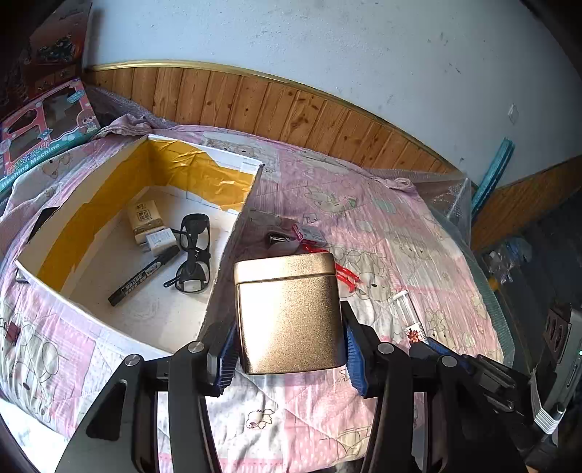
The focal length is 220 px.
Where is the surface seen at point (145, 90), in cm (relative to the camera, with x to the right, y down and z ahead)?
(-47.1, -50.7, 47.4)

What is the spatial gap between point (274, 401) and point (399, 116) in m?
0.888

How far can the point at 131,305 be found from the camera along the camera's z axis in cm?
23.3

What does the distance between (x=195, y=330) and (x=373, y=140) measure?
799 millimetres

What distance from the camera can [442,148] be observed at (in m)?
0.733

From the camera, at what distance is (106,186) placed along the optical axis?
0.790ft

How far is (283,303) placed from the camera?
91 millimetres

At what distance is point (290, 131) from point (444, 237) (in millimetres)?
664

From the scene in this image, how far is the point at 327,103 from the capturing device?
608mm

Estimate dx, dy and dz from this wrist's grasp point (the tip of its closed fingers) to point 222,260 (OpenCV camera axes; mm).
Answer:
(-61, -22, 60)

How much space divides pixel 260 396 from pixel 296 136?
0.726 m

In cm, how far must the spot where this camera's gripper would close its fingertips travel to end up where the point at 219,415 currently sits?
18.1

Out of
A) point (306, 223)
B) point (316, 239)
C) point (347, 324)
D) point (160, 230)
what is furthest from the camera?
point (306, 223)

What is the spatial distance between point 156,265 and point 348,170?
2.325 feet

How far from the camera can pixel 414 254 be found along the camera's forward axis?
1.793ft

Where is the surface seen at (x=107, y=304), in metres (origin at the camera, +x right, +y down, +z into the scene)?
(-0.244, 0.077, 0.216)

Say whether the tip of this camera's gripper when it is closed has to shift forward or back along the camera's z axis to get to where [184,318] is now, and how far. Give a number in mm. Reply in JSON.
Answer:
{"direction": "forward", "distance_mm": 123}

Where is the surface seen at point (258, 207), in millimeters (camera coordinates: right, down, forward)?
(-66, -80, 451)

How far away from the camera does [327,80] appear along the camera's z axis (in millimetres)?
554

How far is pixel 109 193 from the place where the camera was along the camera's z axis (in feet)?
0.838

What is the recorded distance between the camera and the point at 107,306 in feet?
0.704

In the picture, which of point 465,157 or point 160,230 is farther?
point 465,157

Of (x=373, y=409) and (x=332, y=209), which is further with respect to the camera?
(x=332, y=209)

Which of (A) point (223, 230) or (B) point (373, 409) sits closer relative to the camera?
(B) point (373, 409)

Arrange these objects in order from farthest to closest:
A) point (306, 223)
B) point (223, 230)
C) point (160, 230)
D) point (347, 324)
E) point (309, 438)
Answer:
point (306, 223) > point (223, 230) > point (160, 230) > point (309, 438) > point (347, 324)

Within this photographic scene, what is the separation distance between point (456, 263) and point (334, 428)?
0.681 metres

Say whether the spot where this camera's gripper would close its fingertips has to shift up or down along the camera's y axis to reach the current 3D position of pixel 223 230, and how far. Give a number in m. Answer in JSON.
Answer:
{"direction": "up", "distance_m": 0.063}
